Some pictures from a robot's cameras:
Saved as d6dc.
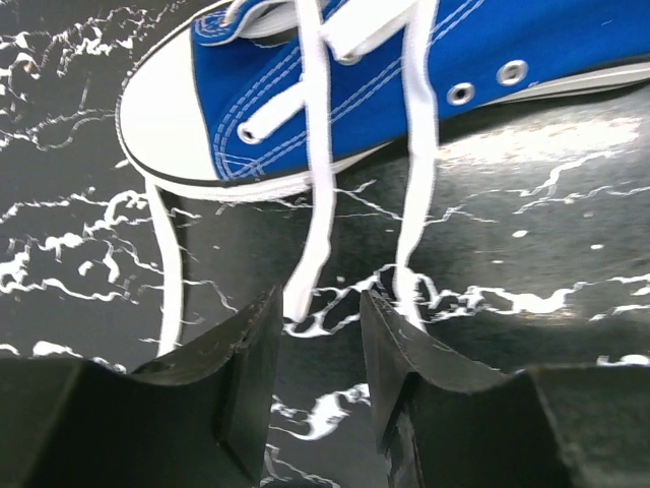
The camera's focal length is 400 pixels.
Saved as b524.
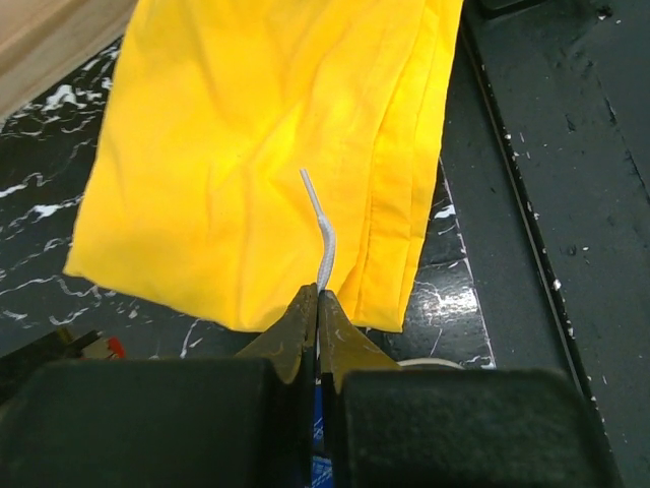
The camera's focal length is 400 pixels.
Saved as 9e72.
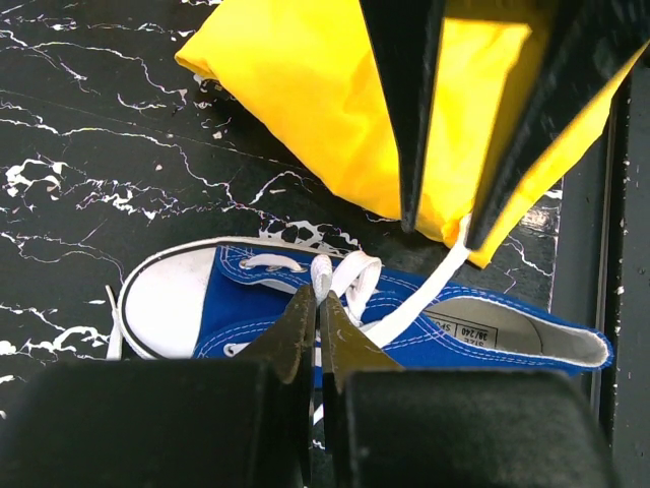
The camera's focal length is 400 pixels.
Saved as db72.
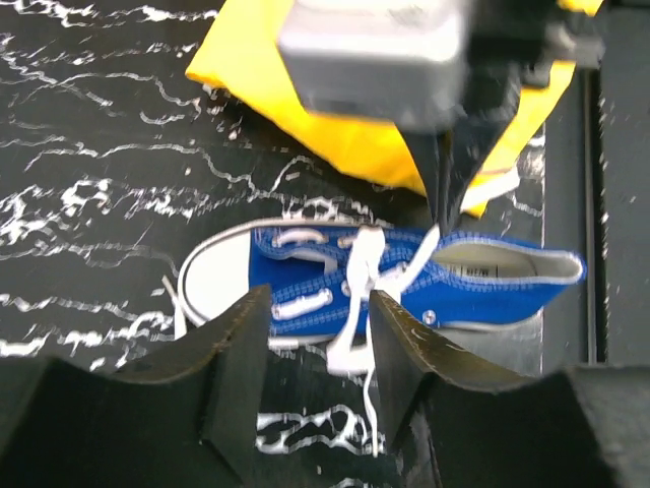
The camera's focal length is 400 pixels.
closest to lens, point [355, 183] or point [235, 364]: point [235, 364]
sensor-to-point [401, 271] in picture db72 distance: 23.5 centimeters
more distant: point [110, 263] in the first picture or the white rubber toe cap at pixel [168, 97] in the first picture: point [110, 263] in the first picture
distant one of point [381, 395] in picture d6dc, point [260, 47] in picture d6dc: point [260, 47] in picture d6dc
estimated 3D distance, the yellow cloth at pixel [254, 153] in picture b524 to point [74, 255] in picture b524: 15.9 centimeters
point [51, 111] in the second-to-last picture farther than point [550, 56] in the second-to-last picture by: 21.0 centimeters
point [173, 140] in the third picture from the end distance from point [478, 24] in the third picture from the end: 24.1 centimeters
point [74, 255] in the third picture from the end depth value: 29.8 centimeters
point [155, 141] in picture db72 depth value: 34.0 centimeters
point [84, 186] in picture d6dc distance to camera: 23.7 centimeters
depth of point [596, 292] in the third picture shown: 26.9 centimeters
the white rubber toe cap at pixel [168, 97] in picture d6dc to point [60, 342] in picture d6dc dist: 18.2 centimeters
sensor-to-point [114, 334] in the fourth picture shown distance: 30.3 centimeters
